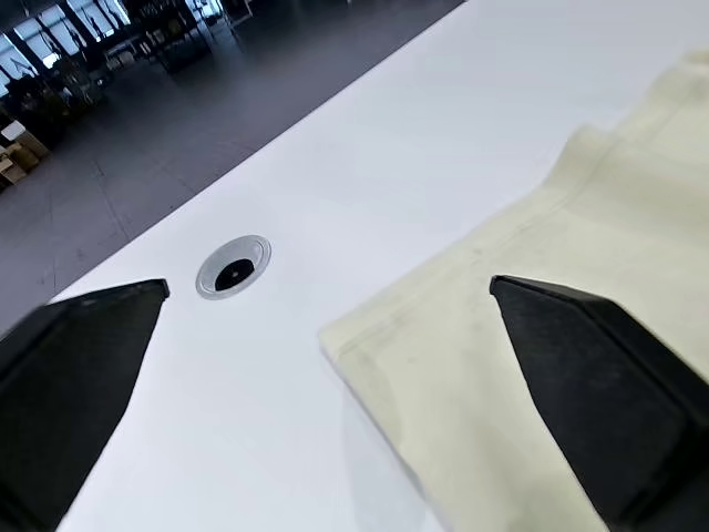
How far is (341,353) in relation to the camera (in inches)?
7.10

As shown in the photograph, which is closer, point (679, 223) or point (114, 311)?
point (114, 311)

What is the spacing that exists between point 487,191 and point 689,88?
15.1cm

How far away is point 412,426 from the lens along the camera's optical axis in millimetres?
142

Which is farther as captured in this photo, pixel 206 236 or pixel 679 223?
pixel 206 236

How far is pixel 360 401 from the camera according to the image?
158 millimetres

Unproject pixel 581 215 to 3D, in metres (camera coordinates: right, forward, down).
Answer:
(0.122, 0.181, -0.035)

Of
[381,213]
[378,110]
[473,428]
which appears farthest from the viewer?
[378,110]

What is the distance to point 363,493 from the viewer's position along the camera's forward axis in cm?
13.3

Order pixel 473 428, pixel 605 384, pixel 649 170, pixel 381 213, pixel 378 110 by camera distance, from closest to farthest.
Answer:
pixel 605 384 → pixel 473 428 → pixel 649 170 → pixel 381 213 → pixel 378 110

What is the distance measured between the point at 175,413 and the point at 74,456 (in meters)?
0.149

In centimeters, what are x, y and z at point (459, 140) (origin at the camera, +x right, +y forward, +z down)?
(8.8, 28.1, -11.8)

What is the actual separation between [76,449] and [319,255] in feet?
0.632

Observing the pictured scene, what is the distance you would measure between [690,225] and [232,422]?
243mm

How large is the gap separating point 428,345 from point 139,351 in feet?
0.394

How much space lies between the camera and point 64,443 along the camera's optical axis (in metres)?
0.061

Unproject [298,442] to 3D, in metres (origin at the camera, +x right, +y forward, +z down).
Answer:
(-0.026, 0.157, 0.076)

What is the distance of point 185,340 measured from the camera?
23.6cm

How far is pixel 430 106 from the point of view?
0.335 meters

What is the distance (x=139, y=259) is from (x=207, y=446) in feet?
0.797

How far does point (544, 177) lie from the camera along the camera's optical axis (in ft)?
0.691

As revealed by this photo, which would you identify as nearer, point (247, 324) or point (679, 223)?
point (679, 223)

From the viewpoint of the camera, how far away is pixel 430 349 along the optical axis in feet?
0.530
